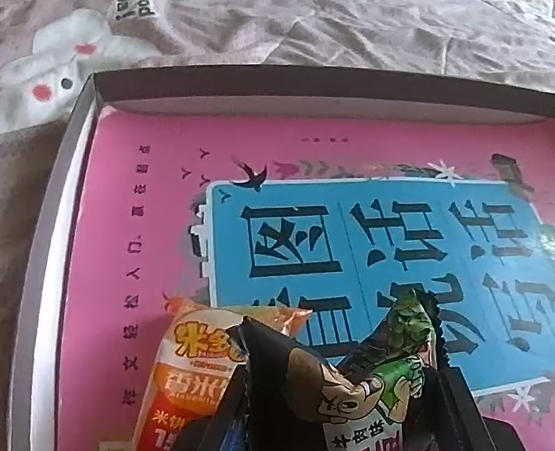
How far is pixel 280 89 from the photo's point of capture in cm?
25.0

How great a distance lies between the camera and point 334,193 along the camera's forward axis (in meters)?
0.224

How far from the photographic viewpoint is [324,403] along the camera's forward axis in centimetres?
9.3

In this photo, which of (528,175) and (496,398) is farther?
(528,175)

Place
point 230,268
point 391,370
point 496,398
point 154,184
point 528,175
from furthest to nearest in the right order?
point 528,175 > point 154,184 > point 230,268 > point 496,398 > point 391,370

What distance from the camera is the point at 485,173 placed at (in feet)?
0.809

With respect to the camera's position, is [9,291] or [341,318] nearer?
[9,291]

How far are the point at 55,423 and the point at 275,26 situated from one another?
309 mm

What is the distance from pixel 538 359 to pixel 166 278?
154mm

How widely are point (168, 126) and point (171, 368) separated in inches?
5.54

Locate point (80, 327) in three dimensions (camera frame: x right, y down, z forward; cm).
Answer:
(-7.4, 3.6, 16.6)

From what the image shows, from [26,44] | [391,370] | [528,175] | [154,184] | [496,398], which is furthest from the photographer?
[26,44]

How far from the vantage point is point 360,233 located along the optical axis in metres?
0.209

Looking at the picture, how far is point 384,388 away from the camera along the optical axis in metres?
0.097

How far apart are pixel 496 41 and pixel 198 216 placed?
1.164 ft

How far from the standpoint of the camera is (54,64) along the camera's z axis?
10.73 inches

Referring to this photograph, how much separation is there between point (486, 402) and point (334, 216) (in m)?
0.103

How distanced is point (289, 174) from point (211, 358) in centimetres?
11.3

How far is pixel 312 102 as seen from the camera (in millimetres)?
257

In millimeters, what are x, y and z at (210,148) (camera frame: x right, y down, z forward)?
(-33, -37, 234)

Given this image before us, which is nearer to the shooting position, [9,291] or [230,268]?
[9,291]

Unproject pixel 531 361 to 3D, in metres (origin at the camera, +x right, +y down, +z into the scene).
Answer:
(0.102, 0.055, 0.171)

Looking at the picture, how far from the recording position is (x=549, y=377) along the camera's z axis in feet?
0.543
